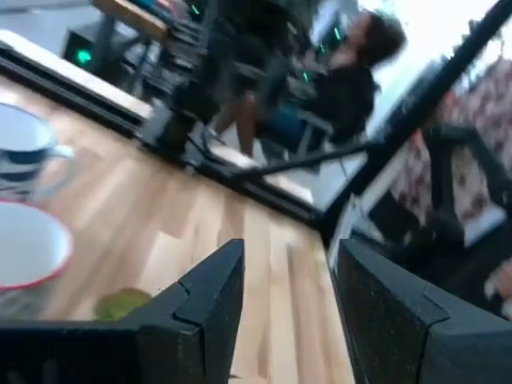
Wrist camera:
(1) left or right for the grey-patterned mug at (x=0, y=145)
Solution: Confirmed: left.
(2) Along the approach vector, what's the offset from the TCP to the grey-patterned mug at (x=0, y=145)?
Solution: 8.1 inches more.
